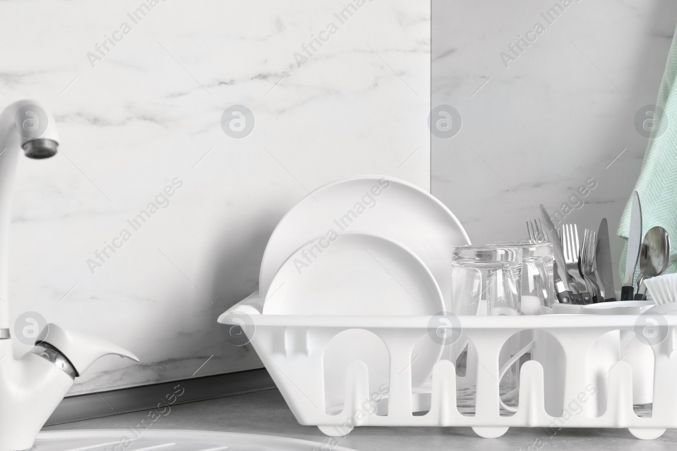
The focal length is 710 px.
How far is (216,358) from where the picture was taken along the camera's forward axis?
0.99m

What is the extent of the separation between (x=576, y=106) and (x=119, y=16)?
27.5 inches

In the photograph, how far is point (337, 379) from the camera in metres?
0.86

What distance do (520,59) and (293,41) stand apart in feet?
1.27

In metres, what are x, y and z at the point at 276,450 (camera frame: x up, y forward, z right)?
(-0.22, 0.68, -0.06)

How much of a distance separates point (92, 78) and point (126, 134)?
77 mm

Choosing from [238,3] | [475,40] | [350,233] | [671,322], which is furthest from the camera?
[475,40]

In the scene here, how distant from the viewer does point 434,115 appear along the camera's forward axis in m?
1.30

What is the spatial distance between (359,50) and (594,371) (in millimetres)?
670

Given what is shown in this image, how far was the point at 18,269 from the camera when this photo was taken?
0.79 metres

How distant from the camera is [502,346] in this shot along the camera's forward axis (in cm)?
75

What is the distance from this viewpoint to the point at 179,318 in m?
0.95

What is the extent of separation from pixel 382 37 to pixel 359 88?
0.36 ft

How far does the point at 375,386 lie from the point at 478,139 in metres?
0.56

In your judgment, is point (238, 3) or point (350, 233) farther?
point (238, 3)

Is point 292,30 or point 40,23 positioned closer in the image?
point 40,23

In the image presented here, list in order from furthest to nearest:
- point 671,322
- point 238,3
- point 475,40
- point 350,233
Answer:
point 475,40 > point 238,3 > point 350,233 > point 671,322

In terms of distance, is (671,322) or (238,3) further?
(238,3)

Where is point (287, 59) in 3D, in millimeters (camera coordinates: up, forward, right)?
(252, 1073, -77)

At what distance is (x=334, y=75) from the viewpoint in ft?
3.72

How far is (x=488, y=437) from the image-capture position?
727mm

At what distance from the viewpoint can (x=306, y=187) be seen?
43.3 inches

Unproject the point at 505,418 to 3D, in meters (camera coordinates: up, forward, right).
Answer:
(-0.20, 0.72, 0.17)
